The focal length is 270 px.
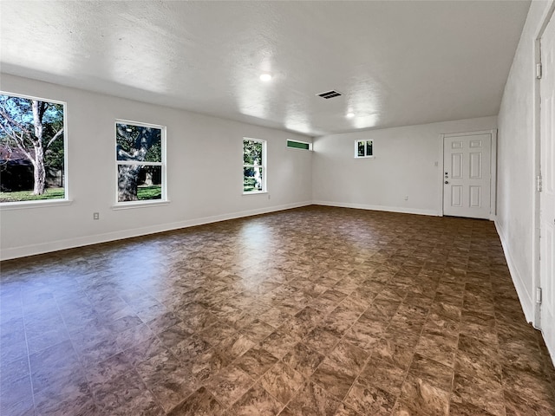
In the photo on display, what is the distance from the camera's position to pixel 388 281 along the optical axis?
9.29 feet

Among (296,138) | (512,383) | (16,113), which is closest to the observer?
(512,383)

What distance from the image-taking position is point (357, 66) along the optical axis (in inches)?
132

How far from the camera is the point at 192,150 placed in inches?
229

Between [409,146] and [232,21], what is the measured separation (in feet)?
20.8

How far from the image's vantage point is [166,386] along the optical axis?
142 cm

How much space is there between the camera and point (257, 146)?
7.55m

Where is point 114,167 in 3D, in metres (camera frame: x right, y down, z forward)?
(-2.81, -0.70, 4.69)

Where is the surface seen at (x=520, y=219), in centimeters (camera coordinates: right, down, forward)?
(228, 11, 254)

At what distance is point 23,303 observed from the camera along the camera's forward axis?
2.41 m

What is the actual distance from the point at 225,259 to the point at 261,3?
9.17ft

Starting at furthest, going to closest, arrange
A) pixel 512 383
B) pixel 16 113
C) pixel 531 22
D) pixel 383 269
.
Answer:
1. pixel 16 113
2. pixel 383 269
3. pixel 531 22
4. pixel 512 383

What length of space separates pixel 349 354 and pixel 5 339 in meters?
2.33

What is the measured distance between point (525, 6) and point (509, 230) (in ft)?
8.15

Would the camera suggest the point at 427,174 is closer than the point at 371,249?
No

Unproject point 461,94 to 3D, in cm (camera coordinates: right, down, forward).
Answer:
(308, -191, 453)

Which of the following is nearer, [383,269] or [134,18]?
[134,18]

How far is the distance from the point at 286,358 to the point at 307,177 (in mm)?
7955

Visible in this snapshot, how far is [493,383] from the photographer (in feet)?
4.67

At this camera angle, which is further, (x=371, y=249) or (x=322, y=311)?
(x=371, y=249)

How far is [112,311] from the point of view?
2254 mm

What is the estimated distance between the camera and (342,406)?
1.29 metres

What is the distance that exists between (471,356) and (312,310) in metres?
1.07
